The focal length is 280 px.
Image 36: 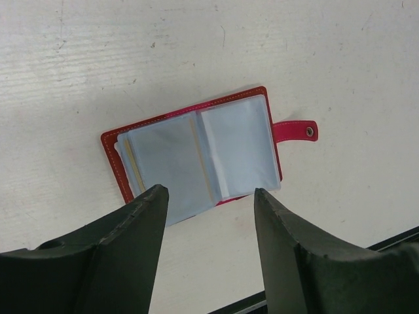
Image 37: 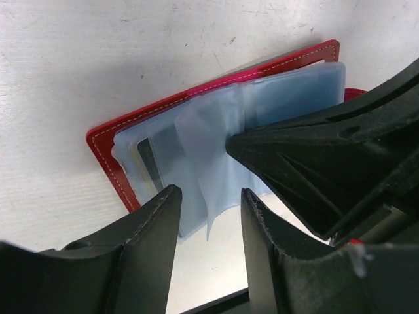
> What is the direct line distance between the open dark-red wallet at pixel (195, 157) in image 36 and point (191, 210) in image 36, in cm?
5.2 centimeters
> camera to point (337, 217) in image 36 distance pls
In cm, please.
35.9 centimeters
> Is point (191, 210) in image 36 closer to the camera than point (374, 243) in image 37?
no
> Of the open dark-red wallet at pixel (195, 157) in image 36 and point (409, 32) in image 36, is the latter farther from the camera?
yes
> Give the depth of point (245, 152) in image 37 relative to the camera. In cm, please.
17.1 centimeters
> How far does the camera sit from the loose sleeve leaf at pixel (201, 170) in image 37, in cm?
17.9 centimeters
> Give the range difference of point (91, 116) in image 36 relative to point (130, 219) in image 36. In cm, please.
14.1 centimeters
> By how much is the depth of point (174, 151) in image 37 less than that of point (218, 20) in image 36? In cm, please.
9.3 centimeters
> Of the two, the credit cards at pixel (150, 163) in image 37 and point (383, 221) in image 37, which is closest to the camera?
point (383, 221) in image 37
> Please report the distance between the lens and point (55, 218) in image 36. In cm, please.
24.4 centimeters
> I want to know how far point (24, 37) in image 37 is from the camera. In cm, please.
11.7 centimeters
